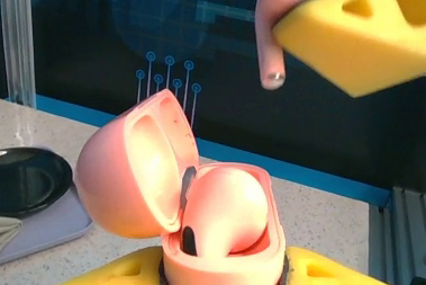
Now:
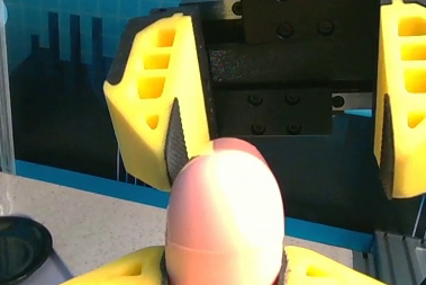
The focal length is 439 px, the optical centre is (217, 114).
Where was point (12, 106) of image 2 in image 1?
[34, 40]
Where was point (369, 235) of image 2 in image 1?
[386, 191]
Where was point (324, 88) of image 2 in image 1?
moved
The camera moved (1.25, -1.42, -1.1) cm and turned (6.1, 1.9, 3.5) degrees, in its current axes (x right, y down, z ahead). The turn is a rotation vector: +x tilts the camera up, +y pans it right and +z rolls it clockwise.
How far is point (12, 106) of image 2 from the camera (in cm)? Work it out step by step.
Same point in image 1: (34, 40)
Lens distortion: small
Without the rotation = (34, 40) rotated by (-6.1, -1.9, -3.5) degrees = (16, 98)
Shift in y = 98 − 106 = -8 px, too small to triangulate
Depth ≈ 85.4 cm
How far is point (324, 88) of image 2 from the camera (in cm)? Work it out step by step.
Same point in image 1: it moved, so can't triangulate
Depth ≈ 18.4 cm
